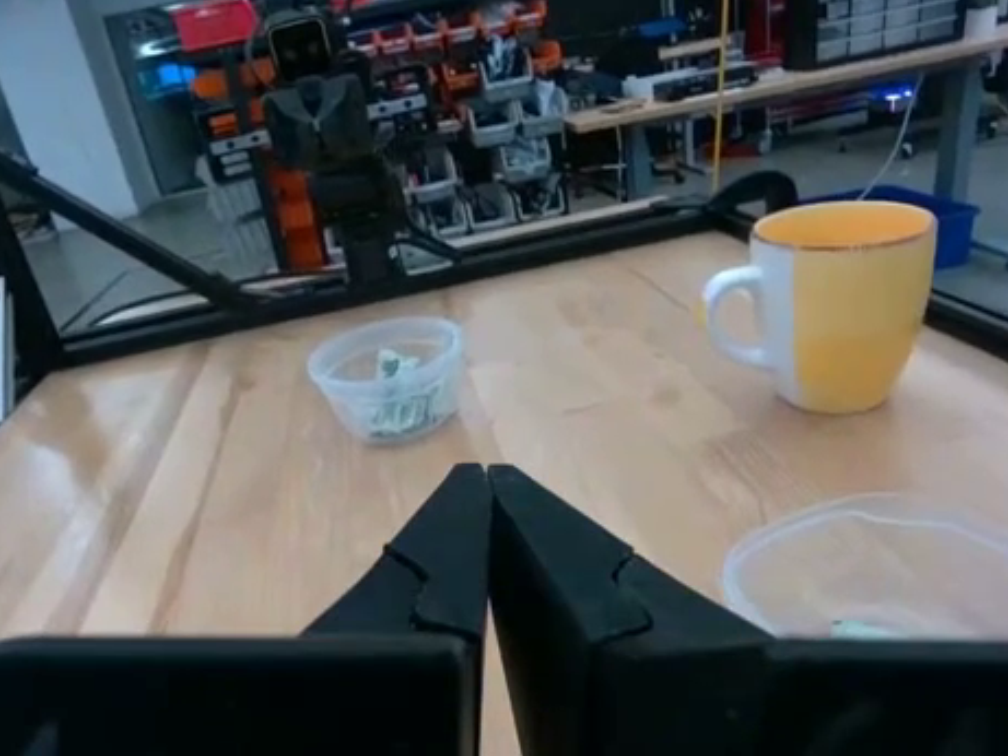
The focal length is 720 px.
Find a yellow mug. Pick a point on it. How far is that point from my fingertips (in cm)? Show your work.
Where the fingertips would meet: pixel (479, 494), depth ≈ 10.9 cm
Yellow mug: pixel (834, 278), depth ≈ 35.7 cm
Forward = object depth - fingertip depth = 35.7 - 10.9 = 24.8 cm
Right of the fingertips ≈ 20.3 cm
Down from the fingertips ≈ -6.6 cm
Distance = √(forward² + right² + down²) = √(24.8² + 20.3² + (-6.6)²) = 32.7 cm
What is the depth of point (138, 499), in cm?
47.1
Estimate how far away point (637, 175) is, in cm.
275.8
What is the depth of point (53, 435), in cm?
58.9
